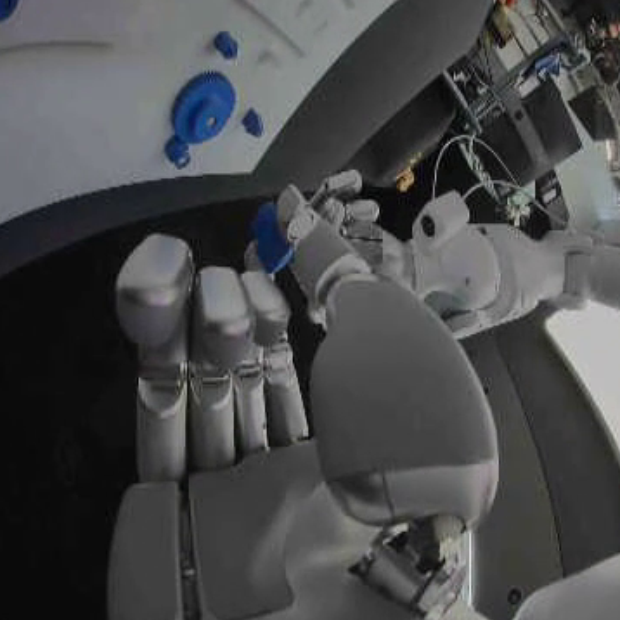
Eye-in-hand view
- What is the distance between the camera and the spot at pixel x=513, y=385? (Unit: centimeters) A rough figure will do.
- 145 cm
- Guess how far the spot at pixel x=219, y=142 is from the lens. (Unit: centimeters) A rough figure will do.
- 23 cm
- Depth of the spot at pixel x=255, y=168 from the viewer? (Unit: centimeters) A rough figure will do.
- 35 cm
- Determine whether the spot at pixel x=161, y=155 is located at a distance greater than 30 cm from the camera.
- no
